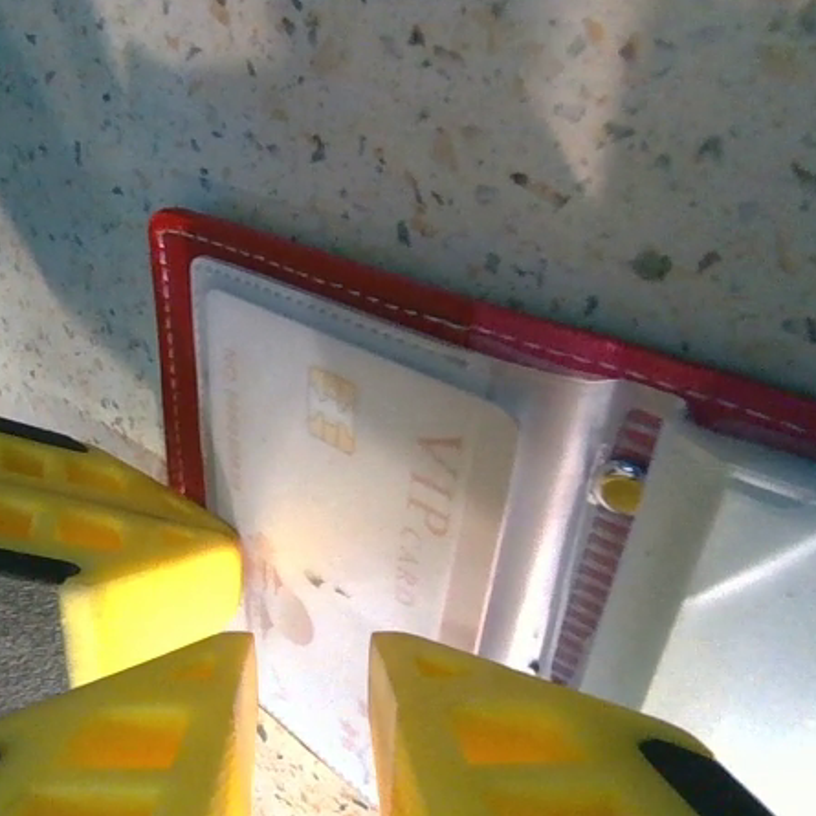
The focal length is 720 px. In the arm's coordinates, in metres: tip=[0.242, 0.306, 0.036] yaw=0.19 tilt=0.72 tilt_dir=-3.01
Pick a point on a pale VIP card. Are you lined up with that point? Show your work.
Pale VIP card: pixel (356, 488)
Spot straight below the gripper: (402, 590)
Gap right in the image ≈ -0.008 m
Gap up in the image ≈ 0.015 m
Image right, in the arm's axes = (cos(yaw), sin(yaw)) = (cos(0.19), sin(0.19)) = (0.982, 0.189)
Image up, in the arm's axes = (-sin(yaw), cos(yaw)) = (-0.189, 0.982)
Move = gap right * image right + gap up * image up = -0.008 * (0.982, 0.189) + 0.015 * (-0.189, 0.982) = (-0.011, 0.013) m
New position = tip + move = (0.242, 0.306) + (-0.011, 0.013) = (0.231, 0.319) m
Distance to move = sqrt((-0.011)^2 + 0.013^2) = 0.017 m
Lined up (within 0.02 m)? 0.017 < 0.02, so yes
